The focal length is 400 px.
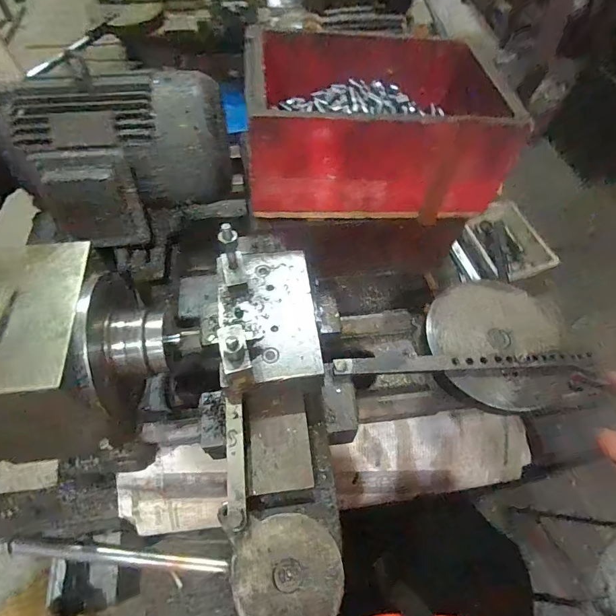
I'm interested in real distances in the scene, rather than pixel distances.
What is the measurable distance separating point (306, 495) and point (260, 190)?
1.222ft

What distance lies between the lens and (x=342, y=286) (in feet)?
2.407

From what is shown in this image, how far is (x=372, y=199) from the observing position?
0.574 meters

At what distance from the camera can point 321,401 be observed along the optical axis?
467 mm

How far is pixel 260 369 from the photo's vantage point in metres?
0.433

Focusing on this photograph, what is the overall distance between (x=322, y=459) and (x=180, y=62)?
43.34 inches

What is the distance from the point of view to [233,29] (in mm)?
1041

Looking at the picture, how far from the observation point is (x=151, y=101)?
1.824 feet

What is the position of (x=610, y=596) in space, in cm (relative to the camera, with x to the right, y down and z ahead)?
(44.3, 42.3, 57.0)

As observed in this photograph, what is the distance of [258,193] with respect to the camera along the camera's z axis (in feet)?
1.733

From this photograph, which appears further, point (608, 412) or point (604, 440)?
point (608, 412)

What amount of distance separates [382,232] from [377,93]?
0.222 m

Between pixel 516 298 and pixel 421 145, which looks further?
pixel 516 298

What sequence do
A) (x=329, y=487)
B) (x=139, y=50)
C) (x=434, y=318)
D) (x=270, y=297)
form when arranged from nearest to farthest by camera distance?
(x=329, y=487), (x=270, y=297), (x=434, y=318), (x=139, y=50)

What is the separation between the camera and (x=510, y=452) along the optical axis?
574 millimetres

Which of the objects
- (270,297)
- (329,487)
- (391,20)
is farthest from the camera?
(391,20)

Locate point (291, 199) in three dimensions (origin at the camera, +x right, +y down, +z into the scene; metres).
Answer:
(-0.022, -0.147, 0.543)

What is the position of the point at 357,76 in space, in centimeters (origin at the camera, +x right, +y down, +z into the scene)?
(8.0, -37.2, 65.0)

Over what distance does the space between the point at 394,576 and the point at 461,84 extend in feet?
2.579

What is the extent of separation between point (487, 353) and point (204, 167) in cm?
47.5

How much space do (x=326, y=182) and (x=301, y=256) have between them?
108 mm

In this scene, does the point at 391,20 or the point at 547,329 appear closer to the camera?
the point at 547,329

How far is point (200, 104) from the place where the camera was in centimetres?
56.5
